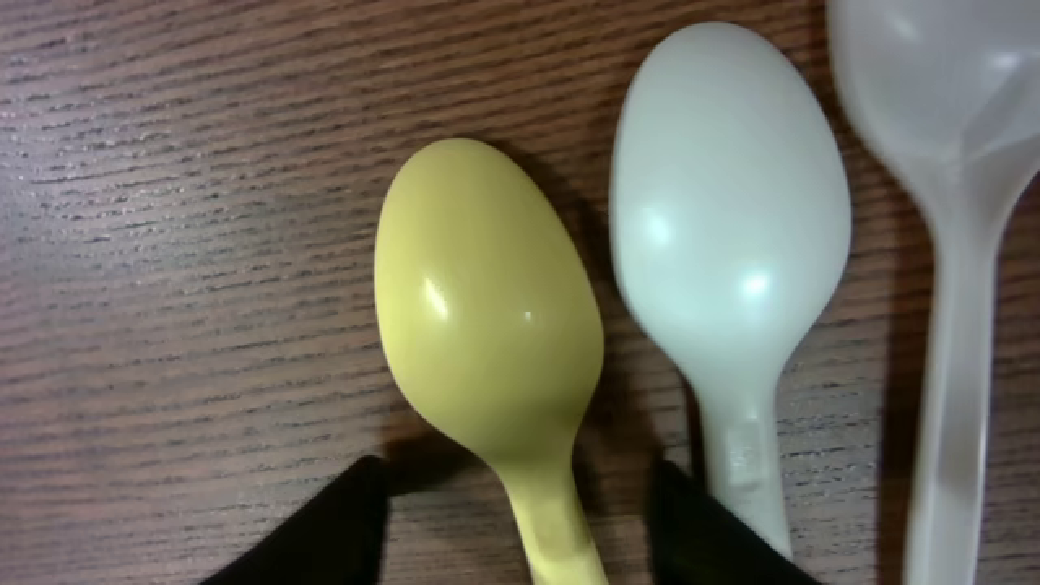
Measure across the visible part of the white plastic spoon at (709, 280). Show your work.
True span: about 3.0 cm
Endpoints: (614, 263), (826, 303)
Span in the image = sqrt((826 - 614)^2 + (303 - 263)^2) = 216 px
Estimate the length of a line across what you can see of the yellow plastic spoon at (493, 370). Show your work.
True span: about 3.1 cm
Endpoints: (409, 399), (602, 335)
Span in the image = sqrt((602 - 409)^2 + (399 - 335)^2) = 203 px
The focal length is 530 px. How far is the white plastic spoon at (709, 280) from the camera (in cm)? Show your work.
Depth = focal length * true span / span in the image = 530 * 3.0 / 216 = 7.4 cm
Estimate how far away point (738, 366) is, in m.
0.078
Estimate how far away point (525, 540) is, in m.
0.095
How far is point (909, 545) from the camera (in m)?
0.100
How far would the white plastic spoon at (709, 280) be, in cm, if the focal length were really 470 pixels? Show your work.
Depth = focal length * true span / span in the image = 470 * 3.0 / 216 = 6.5 cm
